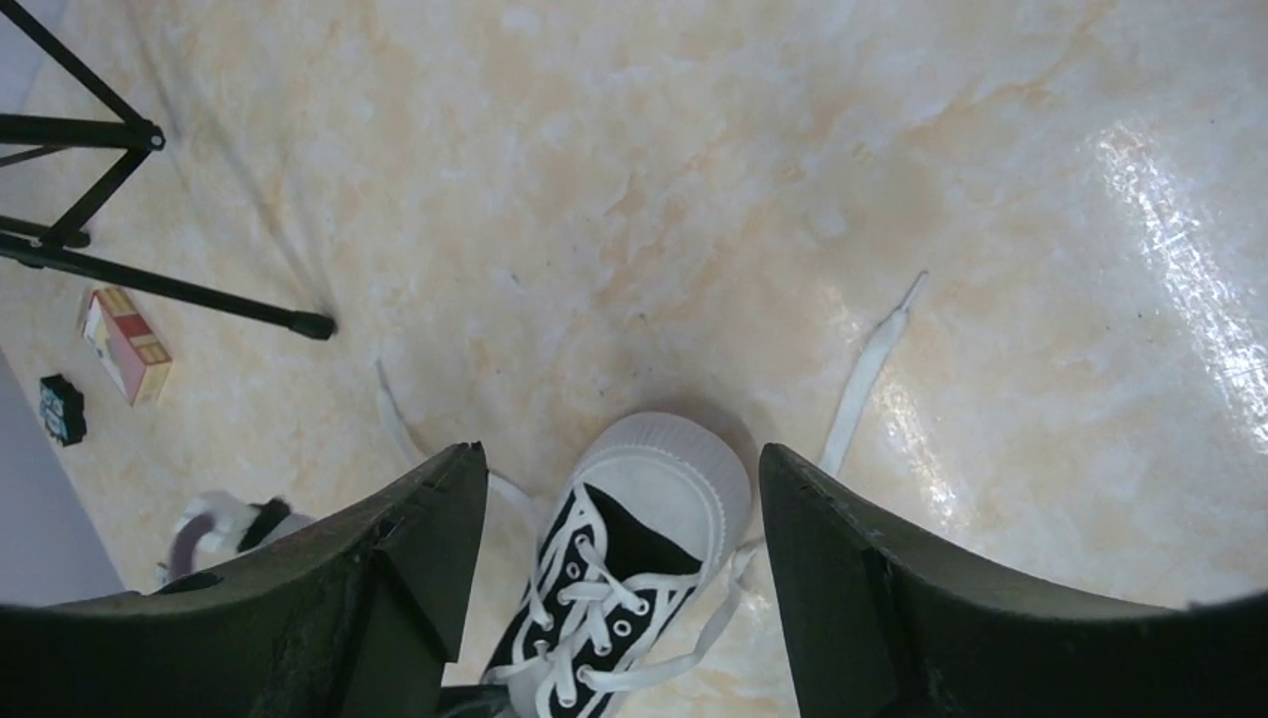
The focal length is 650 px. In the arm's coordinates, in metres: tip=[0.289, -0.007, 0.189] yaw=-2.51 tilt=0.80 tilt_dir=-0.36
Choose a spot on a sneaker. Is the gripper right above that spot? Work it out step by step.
Sneaker: pixel (649, 522)
Where the gripper would land: (810, 334)
Offset right in the image ≈ -0.063 m
Offset up in the image ≈ -0.093 m
Image right, in the arm's axes = (cos(yaw), sin(yaw)) = (cos(-2.51), sin(-2.51)) = (-0.807, -0.590)
Image up, in the arm's axes = (-sin(yaw), cos(yaw)) = (0.590, -0.807)
Move = offset right · image right + offset up · image up = -0.063 · (-0.807, -0.590) + (-0.093) · (0.590, -0.807) = (-0.004, 0.112) m
Target = tip + move = (0.289, -0.007) + (-0.004, 0.112) = (0.285, 0.105) m
Distance to move = √((-0.004)² + 0.112²) = 0.112 m
Lined up (within 0.02 m)? 0.112 ≥ 0.02, so no
